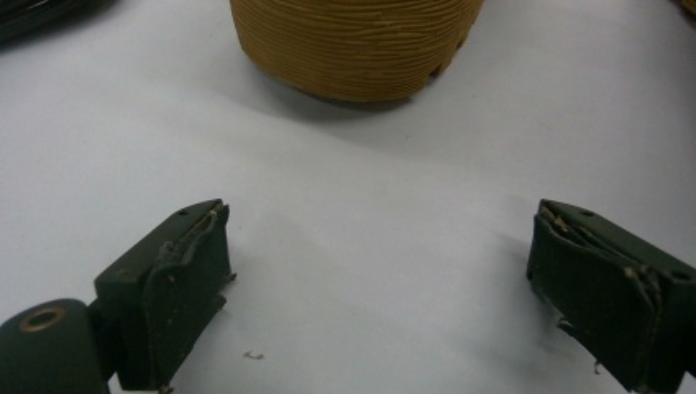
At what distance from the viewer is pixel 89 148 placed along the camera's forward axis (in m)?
0.121

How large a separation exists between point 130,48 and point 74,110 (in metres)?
0.035

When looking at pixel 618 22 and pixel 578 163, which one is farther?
pixel 618 22

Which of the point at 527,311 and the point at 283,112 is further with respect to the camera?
the point at 283,112

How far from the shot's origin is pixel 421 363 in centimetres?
9.0

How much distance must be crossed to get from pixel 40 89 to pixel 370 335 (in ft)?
0.494

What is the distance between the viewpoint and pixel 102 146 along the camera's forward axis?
0.399ft

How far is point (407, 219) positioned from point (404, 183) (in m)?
0.013

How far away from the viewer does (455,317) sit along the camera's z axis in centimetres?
9.6

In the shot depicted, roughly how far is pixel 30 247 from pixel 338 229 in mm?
91

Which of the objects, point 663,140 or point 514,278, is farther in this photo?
point 663,140

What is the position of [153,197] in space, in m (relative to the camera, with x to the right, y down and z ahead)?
(-0.061, 0.000, 0.112)

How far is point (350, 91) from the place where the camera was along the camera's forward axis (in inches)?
4.55

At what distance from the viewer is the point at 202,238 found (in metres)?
0.073

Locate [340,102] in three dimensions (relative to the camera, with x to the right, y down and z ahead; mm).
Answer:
(-2, -35, 132)

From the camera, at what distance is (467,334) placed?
0.307 ft

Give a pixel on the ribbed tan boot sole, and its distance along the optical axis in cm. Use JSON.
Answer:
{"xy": [353, 41], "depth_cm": 10.1}

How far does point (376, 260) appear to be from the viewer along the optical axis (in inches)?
4.06
